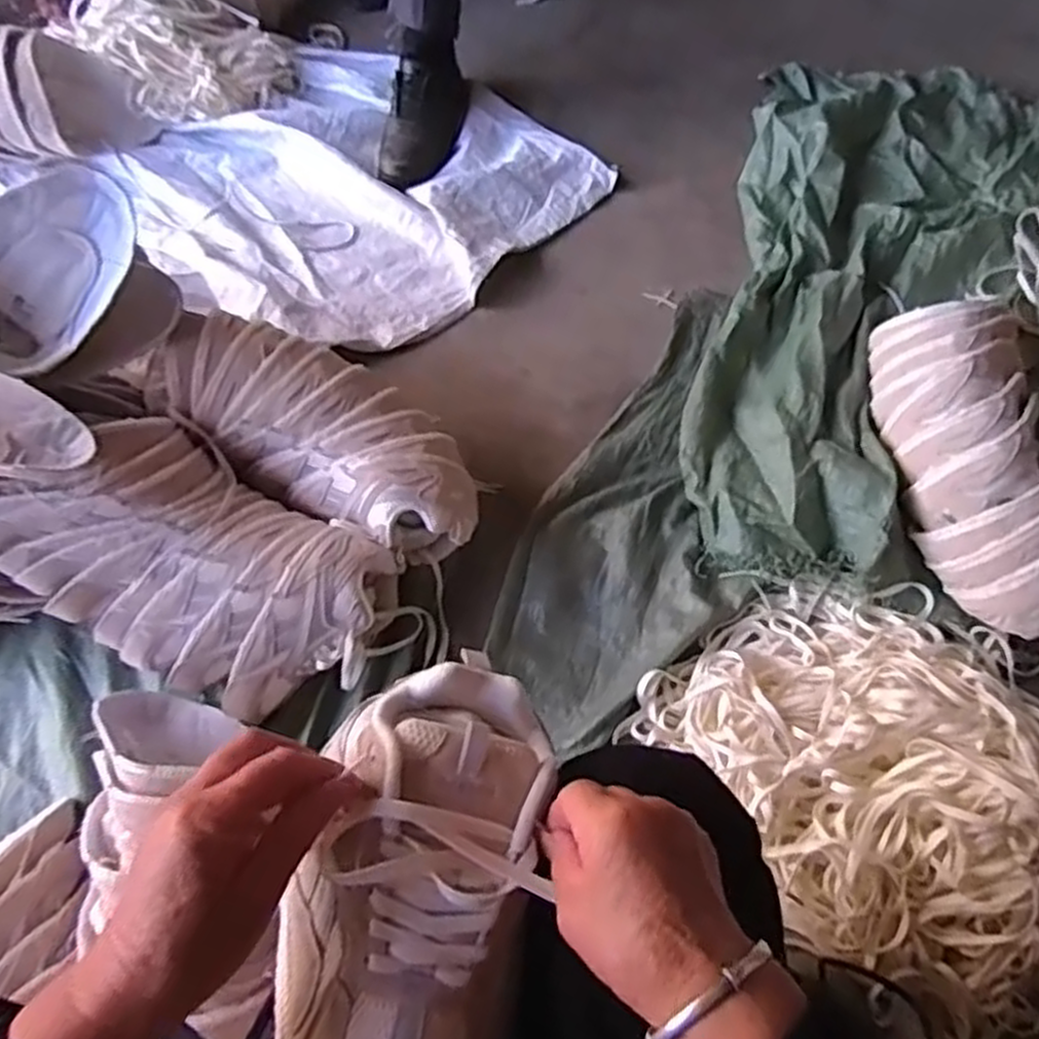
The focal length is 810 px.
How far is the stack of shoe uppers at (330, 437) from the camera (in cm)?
89.9
